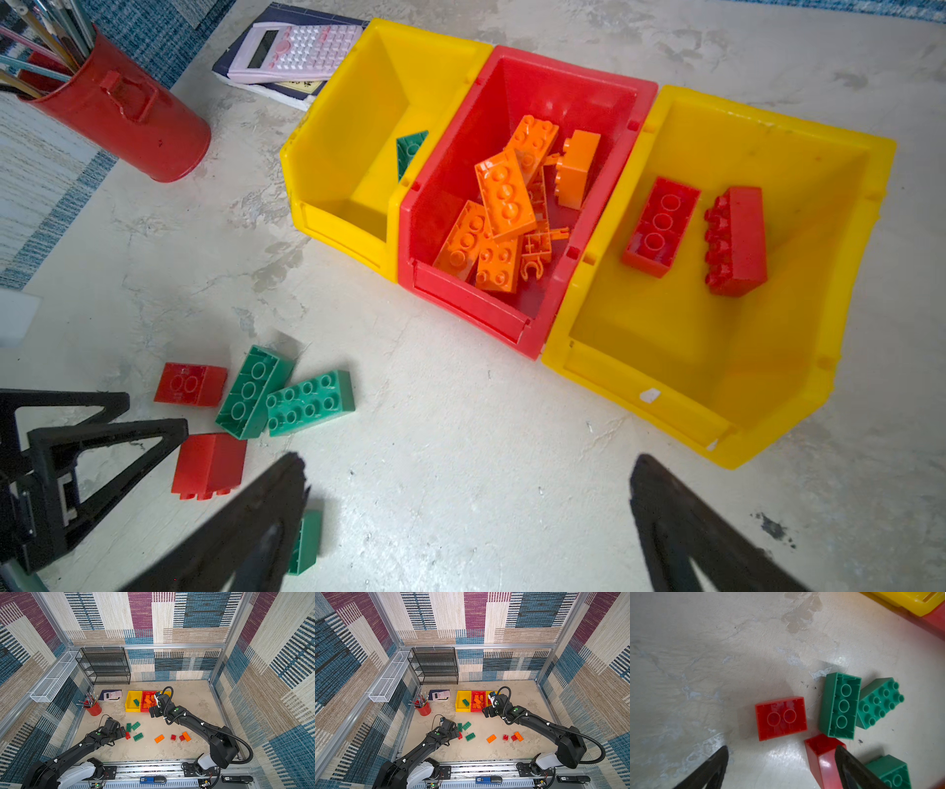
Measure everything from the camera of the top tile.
My fingers reach the yellow bin at (333, 129) once I move 11.2 centimetres left, 7.6 centimetres up and 25.5 centimetres forward.
Measured against the claw, the red bin at (511, 312) lies right.
In the pointing direction, the distance still to close between the jaws and the red bin at (511, 312) is 13.0 centimetres.
